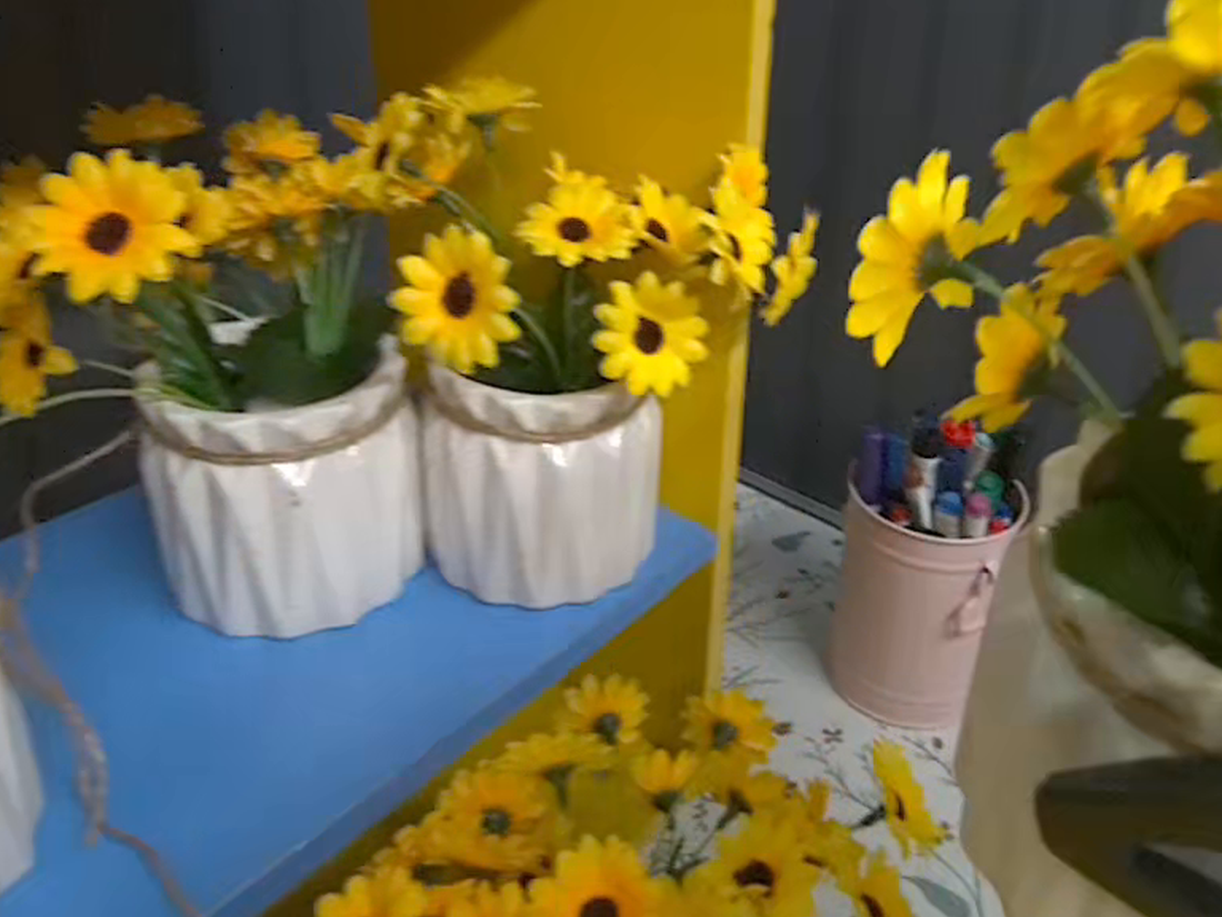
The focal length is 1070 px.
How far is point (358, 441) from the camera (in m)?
0.36
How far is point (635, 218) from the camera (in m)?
0.36
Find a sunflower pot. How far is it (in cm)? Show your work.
Position in the image: (543, 468)
Edges: (422, 481), (656, 499)
Apparent size = √((656 - 422)² + (499 - 481)²) = 235 px
Physical size ≈ 8.5 cm
Depth = focal length × physical size / apparent size = 1070 × 8.5 / 235 = 38.7 cm
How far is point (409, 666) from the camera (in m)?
0.37
